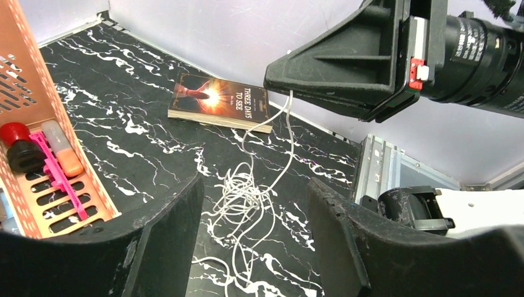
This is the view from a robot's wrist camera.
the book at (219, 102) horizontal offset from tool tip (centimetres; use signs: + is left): 8
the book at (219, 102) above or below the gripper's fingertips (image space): above
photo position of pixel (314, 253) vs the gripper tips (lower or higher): lower
